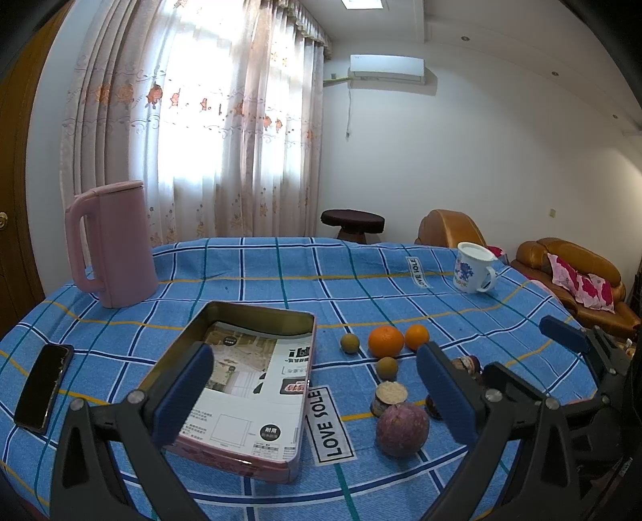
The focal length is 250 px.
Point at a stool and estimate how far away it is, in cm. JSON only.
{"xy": [352, 225], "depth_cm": 214.6}
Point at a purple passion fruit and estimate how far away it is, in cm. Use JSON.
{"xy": [402, 430], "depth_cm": 15.7}
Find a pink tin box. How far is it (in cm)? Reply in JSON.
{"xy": [257, 465], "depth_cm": 12.9}
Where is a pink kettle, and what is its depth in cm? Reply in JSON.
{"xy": [110, 245], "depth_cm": 30.2}
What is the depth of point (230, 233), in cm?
146.4
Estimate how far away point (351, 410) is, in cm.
22.0
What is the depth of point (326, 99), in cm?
224.6
